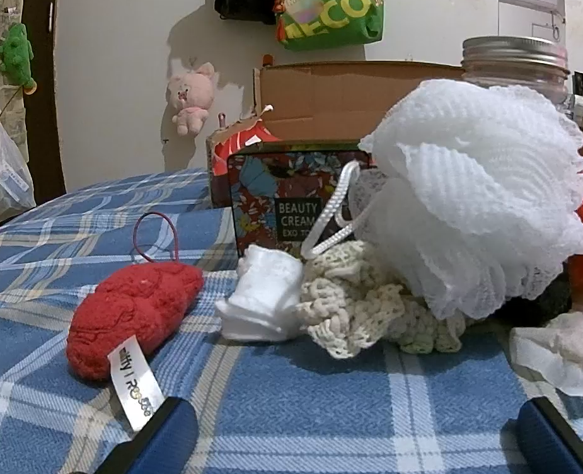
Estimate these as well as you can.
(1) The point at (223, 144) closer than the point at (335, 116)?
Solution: Yep.
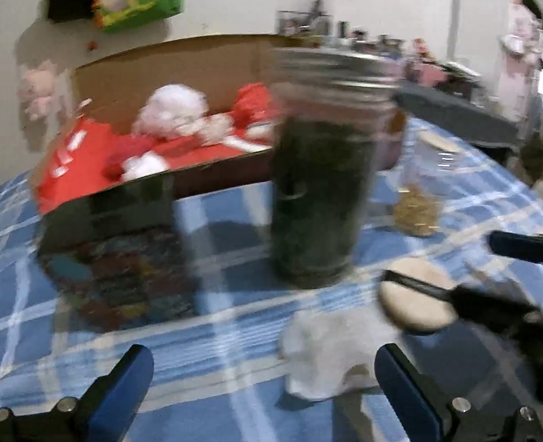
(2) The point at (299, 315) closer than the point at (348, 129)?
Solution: Nope.
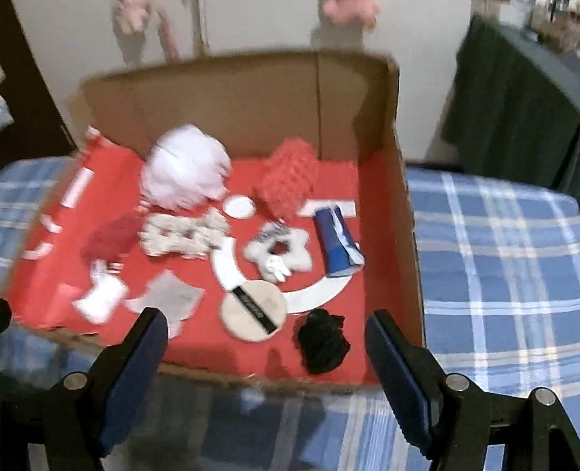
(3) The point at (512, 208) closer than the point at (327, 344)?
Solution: Nope.
